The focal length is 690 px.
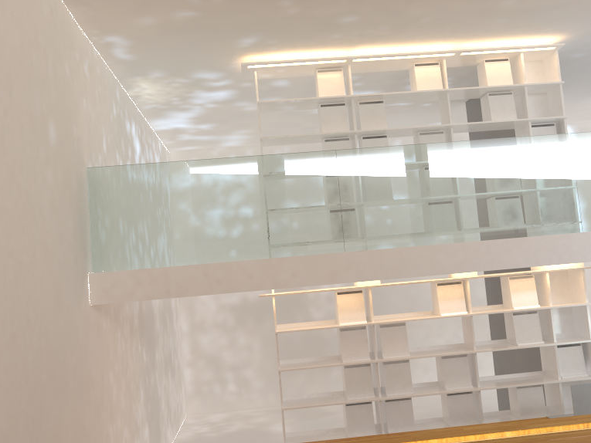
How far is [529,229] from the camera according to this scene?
16.8 ft

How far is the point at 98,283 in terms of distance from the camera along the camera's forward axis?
4.81 metres

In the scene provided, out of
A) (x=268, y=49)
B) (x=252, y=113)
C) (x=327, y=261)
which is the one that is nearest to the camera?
(x=327, y=261)

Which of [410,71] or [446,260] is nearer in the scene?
[446,260]

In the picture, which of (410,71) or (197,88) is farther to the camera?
(197,88)

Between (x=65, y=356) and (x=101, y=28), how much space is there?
2.50 metres

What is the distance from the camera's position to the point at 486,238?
5.10 m

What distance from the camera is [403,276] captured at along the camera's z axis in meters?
4.94

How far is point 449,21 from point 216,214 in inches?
99.2

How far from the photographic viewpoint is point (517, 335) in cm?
623

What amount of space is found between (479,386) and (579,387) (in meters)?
1.25

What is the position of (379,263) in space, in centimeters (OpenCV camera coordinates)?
(61, 30, 493)

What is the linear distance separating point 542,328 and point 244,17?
3918 mm

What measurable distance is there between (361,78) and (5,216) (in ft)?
15.1

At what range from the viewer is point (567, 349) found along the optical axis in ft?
20.6

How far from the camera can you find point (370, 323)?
6.05m

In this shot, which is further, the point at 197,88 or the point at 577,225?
the point at 197,88

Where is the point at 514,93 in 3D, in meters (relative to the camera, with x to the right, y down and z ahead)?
(2.12, -1.24, 6.60)

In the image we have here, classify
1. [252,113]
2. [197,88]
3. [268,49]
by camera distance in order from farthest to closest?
[252,113]
[197,88]
[268,49]

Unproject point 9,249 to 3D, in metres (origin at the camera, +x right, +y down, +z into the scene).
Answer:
(-1.37, 0.13, 3.32)

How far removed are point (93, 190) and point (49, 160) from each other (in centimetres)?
89

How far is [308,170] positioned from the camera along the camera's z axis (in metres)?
5.07

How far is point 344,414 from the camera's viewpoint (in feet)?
20.3
